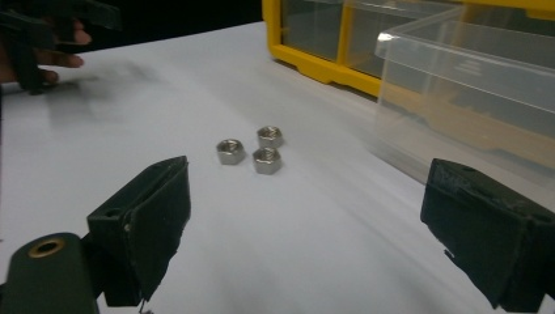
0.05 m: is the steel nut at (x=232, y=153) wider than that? No
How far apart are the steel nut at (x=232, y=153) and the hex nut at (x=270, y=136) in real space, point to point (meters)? My estimate is 0.047 m.
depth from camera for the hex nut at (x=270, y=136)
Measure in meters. Maybe 0.263 m.
